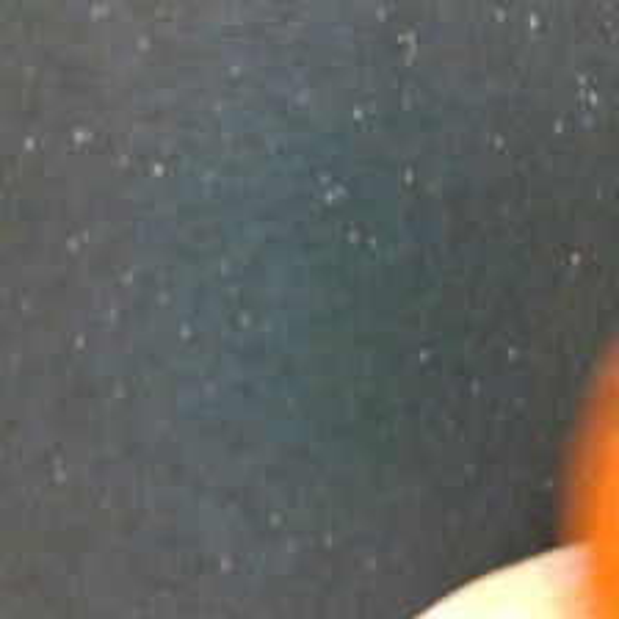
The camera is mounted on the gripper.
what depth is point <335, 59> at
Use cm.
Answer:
About 7.5 centimeters.
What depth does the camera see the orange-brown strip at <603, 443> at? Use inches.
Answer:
Approximately 2.9 inches.
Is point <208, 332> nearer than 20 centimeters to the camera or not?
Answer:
Yes
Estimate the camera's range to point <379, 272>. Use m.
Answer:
That's 0.075 meters.
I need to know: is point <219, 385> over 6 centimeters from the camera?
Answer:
Yes
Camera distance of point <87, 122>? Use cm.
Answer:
Around 7.6 centimeters.
